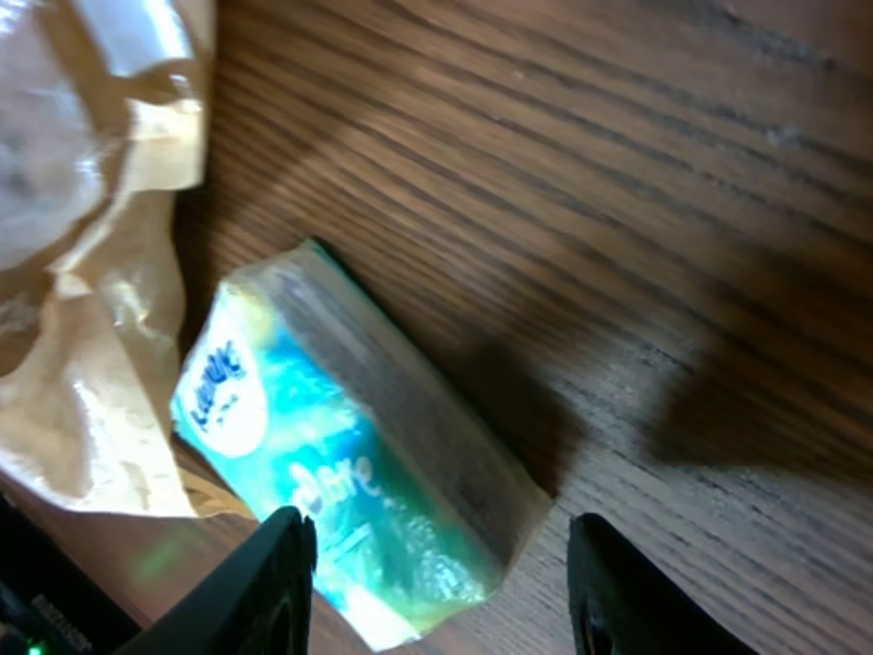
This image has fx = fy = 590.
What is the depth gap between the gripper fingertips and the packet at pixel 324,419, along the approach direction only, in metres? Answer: For the fingertips to be even with the packet at pixel 324,419, the arm must advance 0.017 m.
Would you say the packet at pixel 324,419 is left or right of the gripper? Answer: To bring the tool in line with the packet at pixel 324,419, nudge it left.
